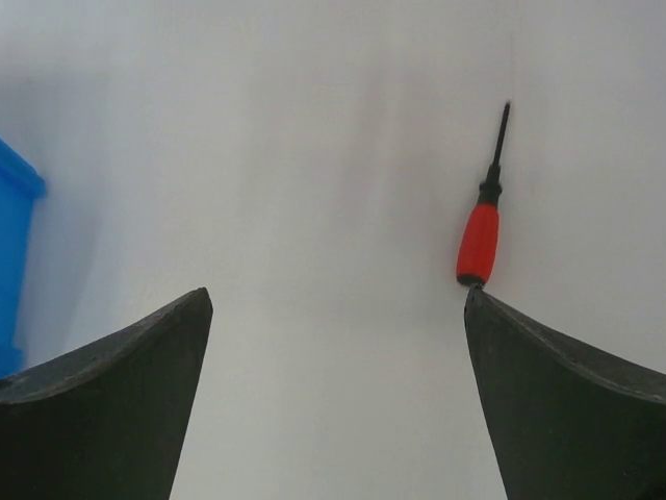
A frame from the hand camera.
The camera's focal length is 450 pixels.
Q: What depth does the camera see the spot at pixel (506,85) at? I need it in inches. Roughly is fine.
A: Depth: 14 in.
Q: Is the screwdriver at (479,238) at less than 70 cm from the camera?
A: yes
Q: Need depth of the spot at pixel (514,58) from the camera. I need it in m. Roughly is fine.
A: The camera is 0.38 m from the spot at pixel (514,58).
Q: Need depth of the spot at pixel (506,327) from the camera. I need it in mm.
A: I'd estimate 111 mm.
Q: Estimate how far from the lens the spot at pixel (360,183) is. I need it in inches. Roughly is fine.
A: 13 in, roughly.
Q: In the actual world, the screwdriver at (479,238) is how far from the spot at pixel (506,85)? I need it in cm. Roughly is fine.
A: It's about 16 cm.
